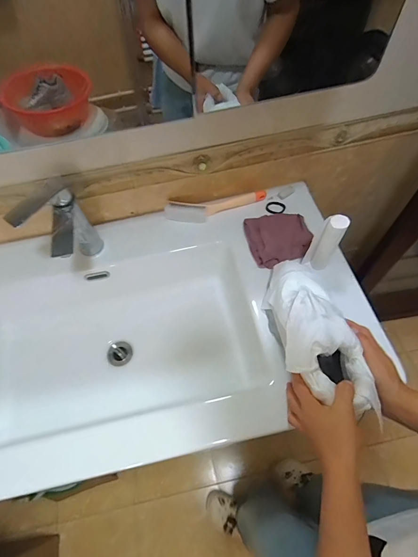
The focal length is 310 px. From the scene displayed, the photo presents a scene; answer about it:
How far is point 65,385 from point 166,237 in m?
0.394

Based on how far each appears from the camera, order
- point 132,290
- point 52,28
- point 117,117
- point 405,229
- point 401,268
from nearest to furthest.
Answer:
point 132,290
point 405,229
point 401,268
point 52,28
point 117,117

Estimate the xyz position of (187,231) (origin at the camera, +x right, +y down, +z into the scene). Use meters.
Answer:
(-0.048, -0.103, 0.688)

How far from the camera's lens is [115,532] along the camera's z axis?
1092mm

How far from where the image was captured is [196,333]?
73.4 cm

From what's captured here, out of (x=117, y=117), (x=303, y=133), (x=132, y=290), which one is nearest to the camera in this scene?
(x=303, y=133)

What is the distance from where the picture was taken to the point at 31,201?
19.91 inches

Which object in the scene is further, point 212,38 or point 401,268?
point 401,268

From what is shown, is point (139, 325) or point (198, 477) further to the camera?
point (198, 477)

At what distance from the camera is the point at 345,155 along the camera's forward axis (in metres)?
0.715

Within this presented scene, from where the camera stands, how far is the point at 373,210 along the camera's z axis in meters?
0.977

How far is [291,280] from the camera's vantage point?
527 millimetres

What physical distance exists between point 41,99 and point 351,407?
5.648 ft

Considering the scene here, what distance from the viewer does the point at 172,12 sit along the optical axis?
0.711 metres

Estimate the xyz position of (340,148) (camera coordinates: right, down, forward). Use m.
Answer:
(0.280, -0.278, 0.692)

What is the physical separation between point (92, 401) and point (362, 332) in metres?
0.563

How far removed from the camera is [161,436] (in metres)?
0.517

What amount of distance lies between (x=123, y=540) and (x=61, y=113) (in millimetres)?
1730

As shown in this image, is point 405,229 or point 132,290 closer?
point 132,290

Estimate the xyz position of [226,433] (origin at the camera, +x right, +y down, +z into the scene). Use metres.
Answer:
(0.029, 0.260, 0.510)

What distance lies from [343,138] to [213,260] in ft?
1.192

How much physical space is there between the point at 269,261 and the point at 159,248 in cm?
24.6

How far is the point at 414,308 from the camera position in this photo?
4.393ft
